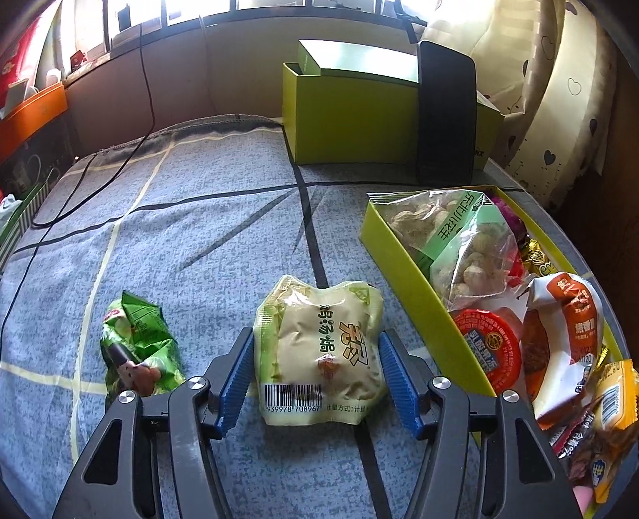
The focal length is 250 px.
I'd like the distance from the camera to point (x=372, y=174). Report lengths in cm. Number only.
23.9
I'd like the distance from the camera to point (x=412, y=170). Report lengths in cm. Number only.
25.5
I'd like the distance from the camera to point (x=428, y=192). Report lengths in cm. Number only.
13.7
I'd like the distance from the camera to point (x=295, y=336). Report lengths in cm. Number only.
10.4
